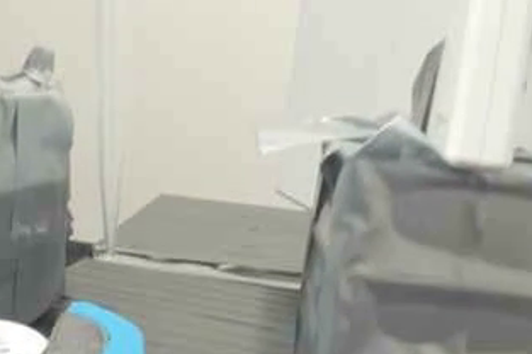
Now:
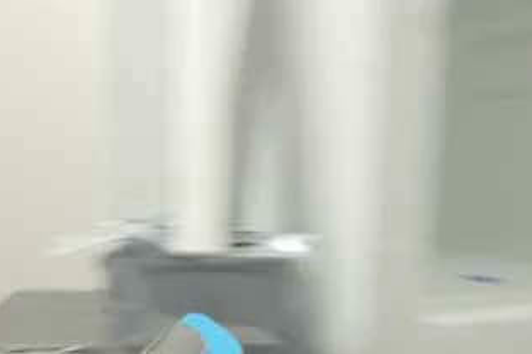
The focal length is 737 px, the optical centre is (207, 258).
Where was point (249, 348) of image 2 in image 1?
[517, 299]
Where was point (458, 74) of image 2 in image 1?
out of view
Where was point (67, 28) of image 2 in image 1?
out of view
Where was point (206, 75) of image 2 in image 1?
out of view
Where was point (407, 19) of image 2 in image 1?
out of view
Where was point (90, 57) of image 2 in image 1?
out of view
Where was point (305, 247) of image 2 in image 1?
out of view
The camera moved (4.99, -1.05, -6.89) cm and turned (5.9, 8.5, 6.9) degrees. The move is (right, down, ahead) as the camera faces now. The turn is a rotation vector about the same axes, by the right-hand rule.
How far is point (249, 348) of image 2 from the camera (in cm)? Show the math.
In image 1: (517, 299)
Lens distortion: small
Corrected for the turn = (517, 299) rotated by (-5.9, -8.5, -6.9) degrees = (404, 342)
Parallax in x = 404 - 249 = 155 px
Pixels from centre = 404 - 207 = 197 px
Depth = (focal length * move right - pixels from centre * move ahead) / parallax = (737 * 4.99 - 197 * (-6.89)) / 155 = (3677.63 - (-1357.33)) / 155 = 5034.96 / 155 = 32.5 cm
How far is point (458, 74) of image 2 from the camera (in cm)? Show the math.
In image 1: out of view, so can't triangulate
Depth by eye ≈ 61.6 cm
